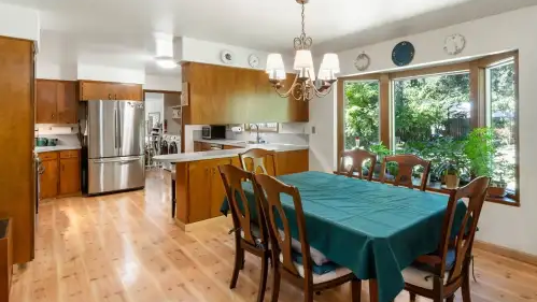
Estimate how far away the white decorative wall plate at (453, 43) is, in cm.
329.7
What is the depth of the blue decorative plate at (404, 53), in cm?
377.0
